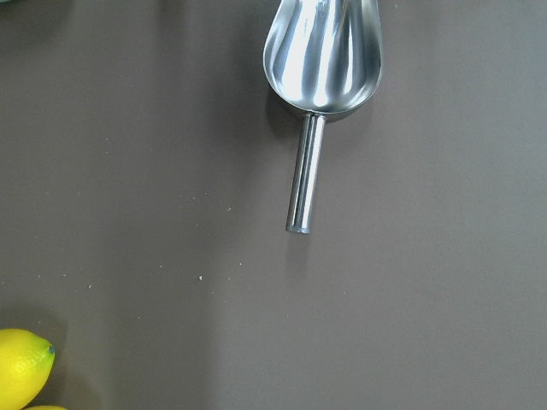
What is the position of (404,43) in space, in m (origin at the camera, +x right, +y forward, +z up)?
(0.121, 0.366, 0.149)

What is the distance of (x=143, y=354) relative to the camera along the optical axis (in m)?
0.350

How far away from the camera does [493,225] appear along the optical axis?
36.1cm

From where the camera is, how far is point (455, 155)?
36.3 centimetres

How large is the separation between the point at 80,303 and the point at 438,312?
320 millimetres

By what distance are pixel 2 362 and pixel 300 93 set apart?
0.315 m

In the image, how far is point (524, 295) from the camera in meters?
0.359

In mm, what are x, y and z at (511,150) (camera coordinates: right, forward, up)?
(219, 364, 49)

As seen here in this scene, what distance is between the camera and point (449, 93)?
36.5 centimetres

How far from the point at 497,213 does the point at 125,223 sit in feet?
1.108

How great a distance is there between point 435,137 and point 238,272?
219mm

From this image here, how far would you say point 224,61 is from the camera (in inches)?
14.27

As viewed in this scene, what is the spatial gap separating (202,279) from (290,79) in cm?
19.1

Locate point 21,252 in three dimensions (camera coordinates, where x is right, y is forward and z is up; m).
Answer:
(-0.225, 0.351, -0.043)

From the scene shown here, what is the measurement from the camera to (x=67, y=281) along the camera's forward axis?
351 mm

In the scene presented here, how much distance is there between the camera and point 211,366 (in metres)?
0.350

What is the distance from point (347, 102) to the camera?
0.332m

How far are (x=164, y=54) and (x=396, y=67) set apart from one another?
21.3cm
